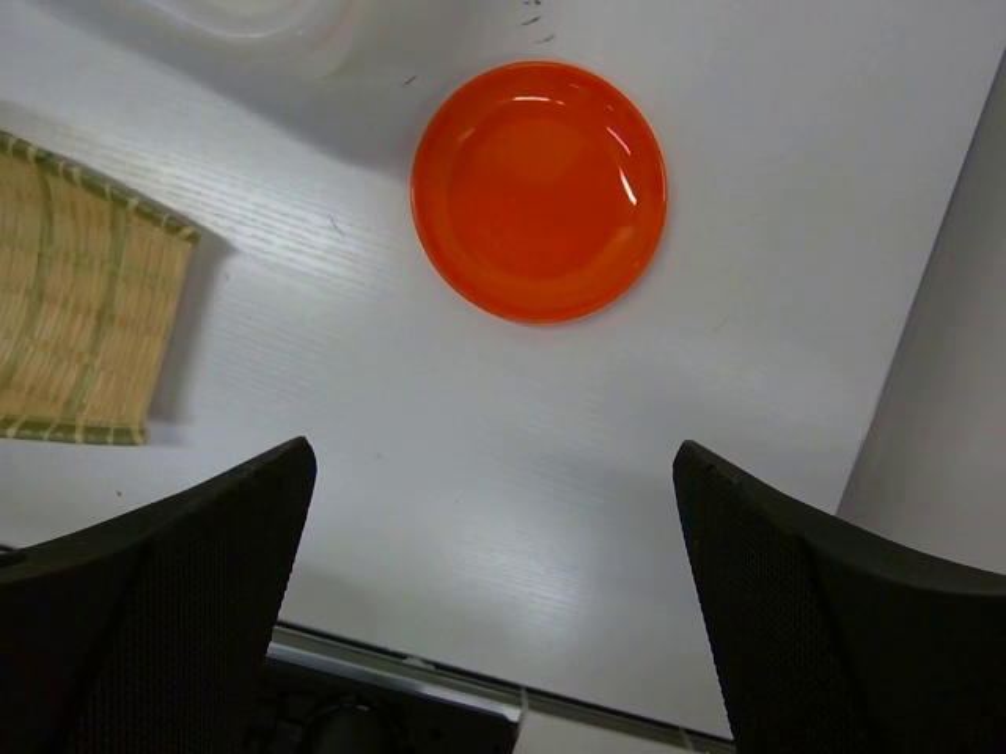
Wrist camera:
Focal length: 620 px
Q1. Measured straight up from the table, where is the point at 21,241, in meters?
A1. 0.016 m

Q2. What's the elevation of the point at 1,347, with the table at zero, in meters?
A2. 0.019 m

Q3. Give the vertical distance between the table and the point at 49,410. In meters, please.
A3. 0.027 m

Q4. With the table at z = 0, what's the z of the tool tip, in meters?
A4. 0.233 m

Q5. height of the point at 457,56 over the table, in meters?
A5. 0.000 m

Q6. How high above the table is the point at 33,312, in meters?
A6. 0.018 m

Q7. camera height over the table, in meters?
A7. 0.380 m

